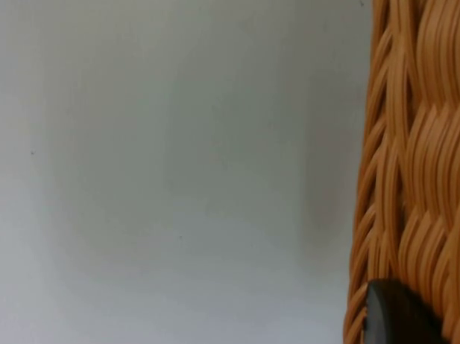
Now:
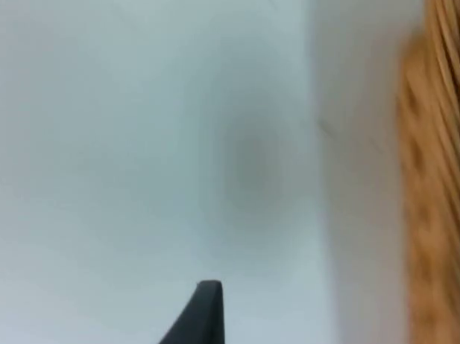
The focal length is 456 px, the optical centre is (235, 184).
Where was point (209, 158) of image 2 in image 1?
[271, 86]
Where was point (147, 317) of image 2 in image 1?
[200, 200]
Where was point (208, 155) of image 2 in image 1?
[271, 83]
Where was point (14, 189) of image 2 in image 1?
[124, 70]
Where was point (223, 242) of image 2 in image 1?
[265, 155]
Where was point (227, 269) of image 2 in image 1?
[264, 177]
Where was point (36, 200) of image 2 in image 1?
[139, 85]
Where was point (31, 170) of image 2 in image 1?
[141, 58]
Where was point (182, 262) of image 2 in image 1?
[234, 164]
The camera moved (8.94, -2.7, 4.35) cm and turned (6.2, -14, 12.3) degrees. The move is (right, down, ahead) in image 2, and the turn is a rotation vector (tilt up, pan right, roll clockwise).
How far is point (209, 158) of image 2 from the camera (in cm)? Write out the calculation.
In image 1: (271, 86)
Lens distortion: small
With the camera's turn undone = (271, 86) rotated by (-6.2, 14, -12.3) degrees = (368, 116)
Shift in x = 368 − 209 = 159 px
Pixels from centre = 368 − 235 = 133 px
Depth = (focal length × move right − pixels from centre × move ahead) / shift = (456 × 8.94 − 133 × 4.35) / 159 = (4076.64 − 578.55) / 159 = 3498.09 / 159 = 22.0 cm
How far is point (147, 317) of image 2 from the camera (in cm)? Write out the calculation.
In image 1: (200, 200)
Lens distortion: small
With the camera's turn undone = (200, 200) rotated by (-6.2, 14, -12.3) degrees = (321, 245)
Shift in x = 321 − 147 = 174 px
Pixels from centre = 321 − 235 = 86 px
Depth = (focal length × move right − pixels from centre × move ahead) / shift = (456 × 8.94 − 86 × 4.35) / 174 = (4076.64 − 374.1) / 174 = 3702.54 / 174 = 21.3 cm
